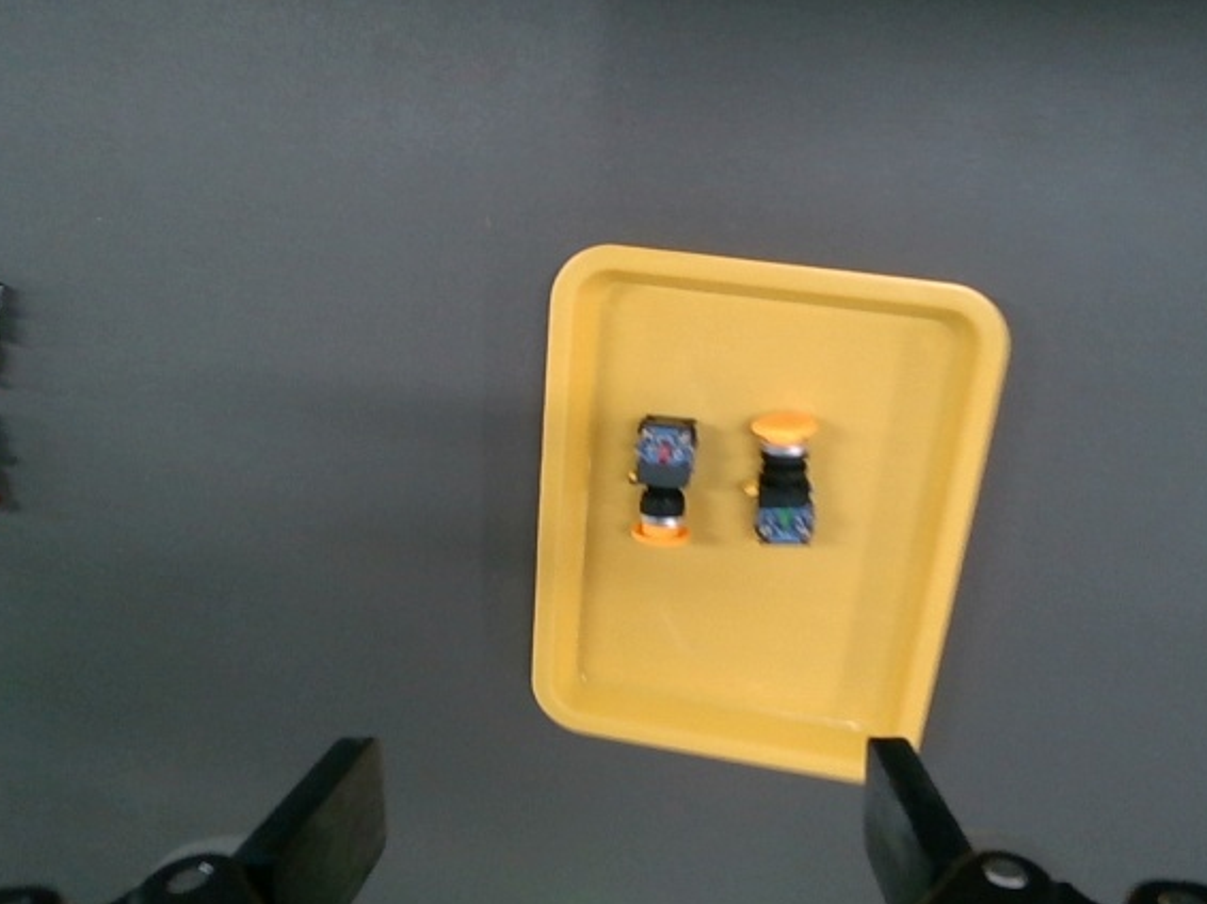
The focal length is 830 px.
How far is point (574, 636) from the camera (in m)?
0.58
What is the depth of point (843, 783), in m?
0.60
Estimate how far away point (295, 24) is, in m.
0.50
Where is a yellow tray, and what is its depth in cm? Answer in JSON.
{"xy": [726, 644], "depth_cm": 57.7}
